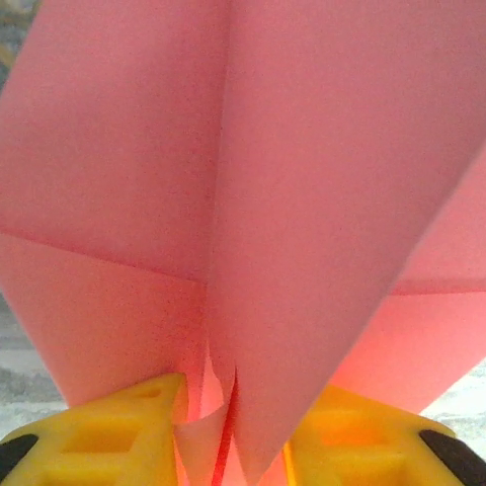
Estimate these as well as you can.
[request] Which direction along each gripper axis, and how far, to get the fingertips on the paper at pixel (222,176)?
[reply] left 1 mm, up 50 mm, forward 8 mm
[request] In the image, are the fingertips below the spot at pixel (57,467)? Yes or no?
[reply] no
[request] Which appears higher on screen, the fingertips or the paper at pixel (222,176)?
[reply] the paper at pixel (222,176)
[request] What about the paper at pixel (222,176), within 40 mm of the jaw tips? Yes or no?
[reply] no
